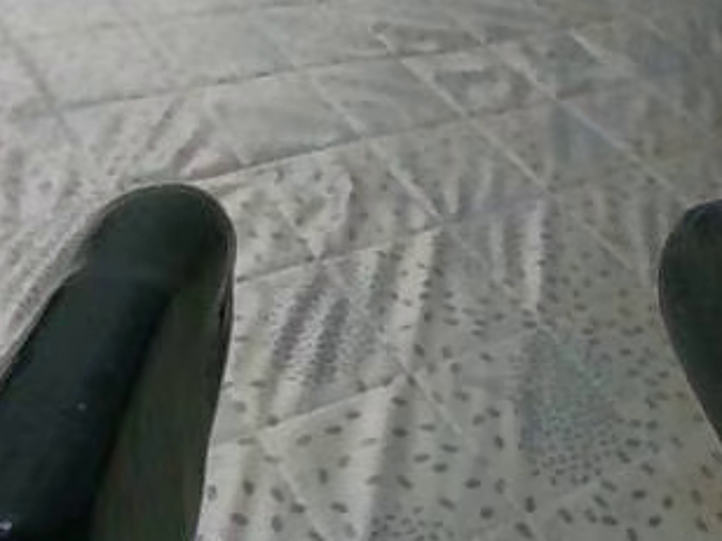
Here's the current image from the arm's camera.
[INFO] pixel <373, 31> depth: 32 in
[INFO] camera-to-pixel <118, 312> distance: 3 in
[INFO] estimated depth of pixel <348, 158>: 27 in
[INFO] distance pixel <348, 158> to pixel <554, 137>: 7 in
[INFO] lens-to-pixel <357, 85> distance: 30 in
